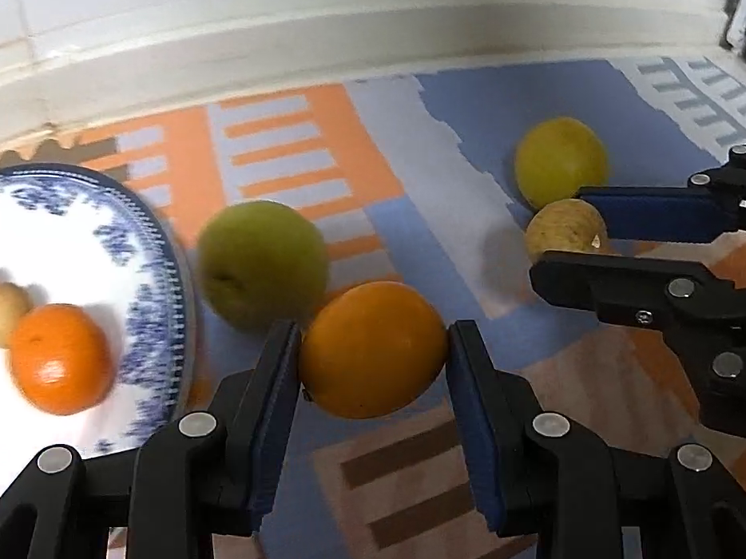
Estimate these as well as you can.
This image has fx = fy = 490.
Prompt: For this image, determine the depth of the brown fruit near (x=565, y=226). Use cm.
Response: 15.2 cm

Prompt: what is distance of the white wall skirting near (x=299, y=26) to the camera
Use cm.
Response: 29.7 cm

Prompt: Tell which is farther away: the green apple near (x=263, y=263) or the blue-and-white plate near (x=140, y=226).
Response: the blue-and-white plate

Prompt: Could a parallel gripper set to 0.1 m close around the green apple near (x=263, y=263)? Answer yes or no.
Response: yes

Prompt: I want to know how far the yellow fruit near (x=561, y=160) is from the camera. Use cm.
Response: 21.4 cm

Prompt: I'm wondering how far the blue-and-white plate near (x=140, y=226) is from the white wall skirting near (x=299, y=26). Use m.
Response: 0.168 m

